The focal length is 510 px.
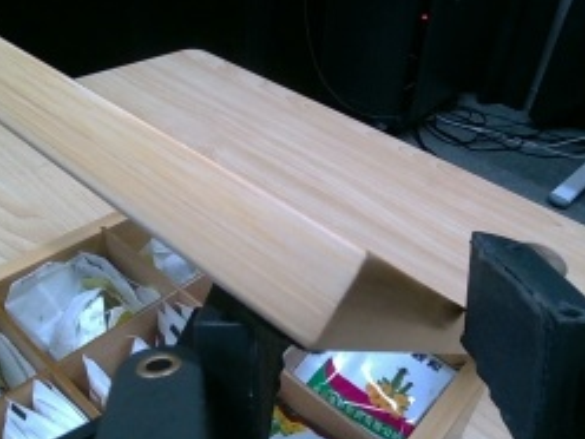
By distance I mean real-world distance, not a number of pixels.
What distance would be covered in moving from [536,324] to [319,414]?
0.169m

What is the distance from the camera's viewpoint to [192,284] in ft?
0.901

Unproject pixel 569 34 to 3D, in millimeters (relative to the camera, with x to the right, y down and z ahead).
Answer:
(1047, -700, 1874)

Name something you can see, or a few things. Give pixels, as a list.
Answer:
- lid (128,154)

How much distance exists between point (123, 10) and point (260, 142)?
85.2 centimetres

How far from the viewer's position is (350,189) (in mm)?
485

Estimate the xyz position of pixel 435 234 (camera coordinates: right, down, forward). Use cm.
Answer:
(12.5, 1.3, 43.9)

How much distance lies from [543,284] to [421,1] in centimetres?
169.1

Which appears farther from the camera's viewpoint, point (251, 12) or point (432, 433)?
point (251, 12)

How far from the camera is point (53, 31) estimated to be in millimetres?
1110

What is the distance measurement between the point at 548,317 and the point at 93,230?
282mm

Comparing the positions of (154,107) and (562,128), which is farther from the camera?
(562,128)

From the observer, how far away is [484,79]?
2.179 metres

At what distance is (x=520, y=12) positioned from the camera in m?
1.973

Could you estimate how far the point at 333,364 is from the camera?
24.9 centimetres

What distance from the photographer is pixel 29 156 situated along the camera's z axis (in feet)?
1.629

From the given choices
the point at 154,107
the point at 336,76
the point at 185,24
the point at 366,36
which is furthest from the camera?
the point at 336,76

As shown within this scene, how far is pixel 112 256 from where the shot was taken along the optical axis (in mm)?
304
